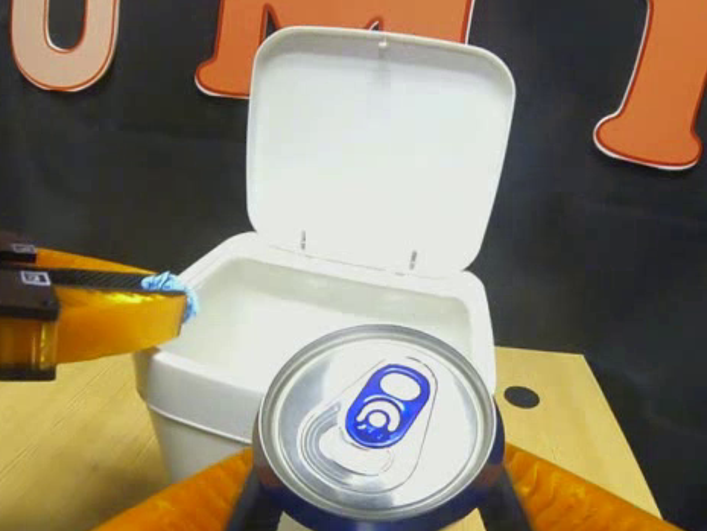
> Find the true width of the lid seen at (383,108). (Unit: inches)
7.3
